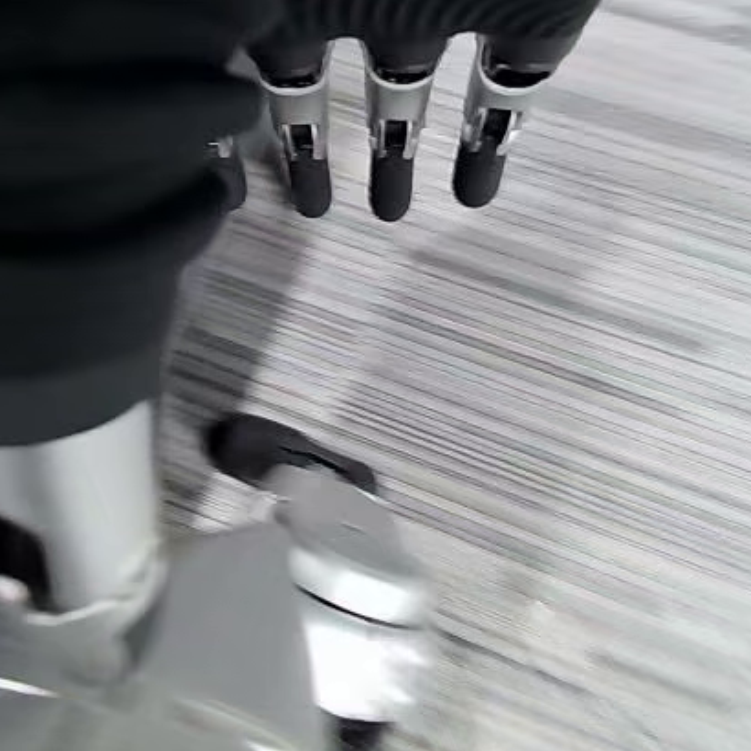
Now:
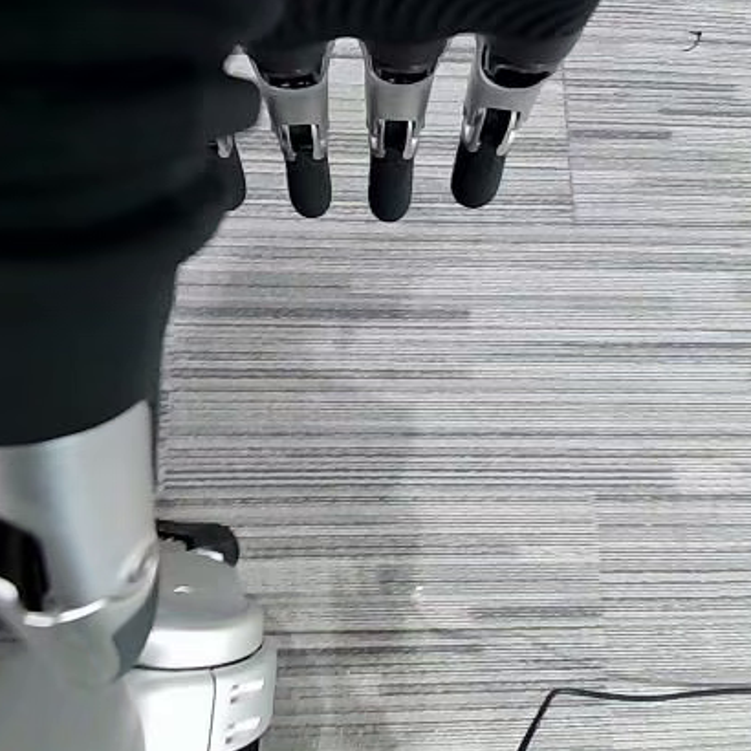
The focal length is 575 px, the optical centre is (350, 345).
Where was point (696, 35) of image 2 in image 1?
out of view
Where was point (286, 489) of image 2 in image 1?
[438, 461]
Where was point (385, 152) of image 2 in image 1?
on the gripper
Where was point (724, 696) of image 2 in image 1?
out of view
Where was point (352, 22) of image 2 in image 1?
on the gripper
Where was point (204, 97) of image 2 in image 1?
on the gripper
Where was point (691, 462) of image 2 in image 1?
out of view
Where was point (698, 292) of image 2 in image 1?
out of view
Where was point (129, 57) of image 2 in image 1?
on the gripper
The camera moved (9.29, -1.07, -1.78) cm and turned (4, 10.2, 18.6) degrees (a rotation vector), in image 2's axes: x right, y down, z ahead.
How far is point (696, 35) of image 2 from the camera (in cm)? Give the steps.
In image 1: out of view, so can't triangulate
Estimated depth ≈ 72.7 cm
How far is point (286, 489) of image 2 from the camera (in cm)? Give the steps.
In image 1: (438, 461)
Lens distortion: small
Without the rotation = (438, 461) rotated by (-4, -10.2, -18.6) degrees = (376, 483)
Disparity in x = 376 - 286 = 90 px
Pixels from centre = 376 - 350 = 26 px
Depth = (focal length · move right - pixels from centre · move ahead) / disparity = (575 · 9.29 - 26 · (-1.78)) / 90 = (5341.75 - (-46.28)) / 90 = 5388.03 / 90 = 59.9 cm
